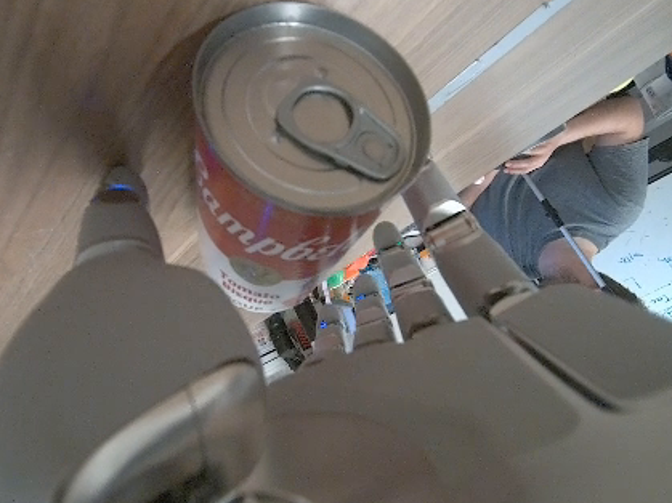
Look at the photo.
Input: Please tell me the depth of point (x=100, y=136) as seen from the camera. (Unit: cm)
Output: 11.0 centimetres.
Input: Of the two, point (x=591, y=204) and point (x=29, y=52), which one is farther back?
Output: Point (x=591, y=204).
Input: Quick one: depth of point (x=318, y=250)? (Unit: cm)
Output: 10.8 centimetres.
Input: Work out how far point (x=374, y=90) is from the camera's viewpoint. (Unit: cm)
Output: 10.8 centimetres.
Input: what is distance of point (x=398, y=12) to the camera
(Unit: cm)
Output: 14.4 centimetres.
